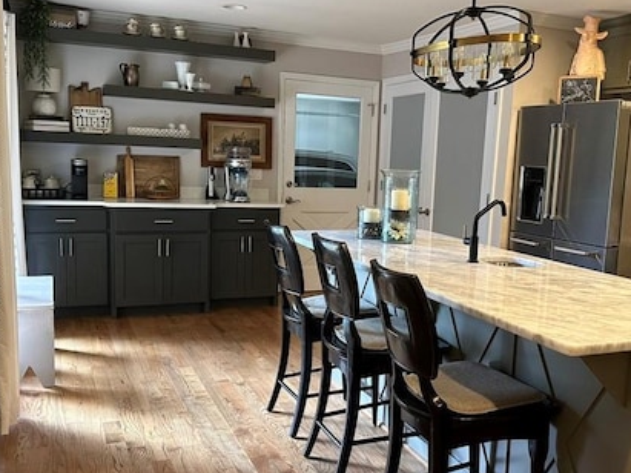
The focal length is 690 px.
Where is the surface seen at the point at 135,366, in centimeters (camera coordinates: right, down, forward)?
(-110, 80, 428)

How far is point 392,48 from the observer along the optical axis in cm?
627

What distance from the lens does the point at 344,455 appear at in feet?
8.91

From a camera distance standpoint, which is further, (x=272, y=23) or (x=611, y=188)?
(x=272, y=23)

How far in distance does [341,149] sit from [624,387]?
4876 millimetres

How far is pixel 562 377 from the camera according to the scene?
7.03ft

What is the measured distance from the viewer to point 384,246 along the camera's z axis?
347 centimetres

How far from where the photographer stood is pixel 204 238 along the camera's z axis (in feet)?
18.3

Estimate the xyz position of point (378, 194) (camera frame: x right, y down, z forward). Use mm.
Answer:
(609, -405, 6582)

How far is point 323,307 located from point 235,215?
2564 mm

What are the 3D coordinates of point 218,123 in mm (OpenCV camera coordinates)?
(-830, -975, 6034)

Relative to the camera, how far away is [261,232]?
18.8 feet

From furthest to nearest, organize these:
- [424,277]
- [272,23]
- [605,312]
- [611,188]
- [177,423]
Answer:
[272,23], [611,188], [177,423], [424,277], [605,312]

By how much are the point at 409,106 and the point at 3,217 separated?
13.0 ft

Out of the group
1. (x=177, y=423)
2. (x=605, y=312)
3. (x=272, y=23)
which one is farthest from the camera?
(x=272, y=23)

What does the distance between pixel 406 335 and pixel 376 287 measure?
0.59 ft

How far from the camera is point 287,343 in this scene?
11.4ft

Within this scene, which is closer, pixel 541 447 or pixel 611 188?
pixel 541 447

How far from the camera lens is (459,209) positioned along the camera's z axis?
5464 mm

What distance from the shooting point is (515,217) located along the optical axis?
4.95 metres

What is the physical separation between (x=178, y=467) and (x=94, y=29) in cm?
388

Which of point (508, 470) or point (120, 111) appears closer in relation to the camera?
point (508, 470)

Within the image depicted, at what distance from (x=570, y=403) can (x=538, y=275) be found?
799 mm
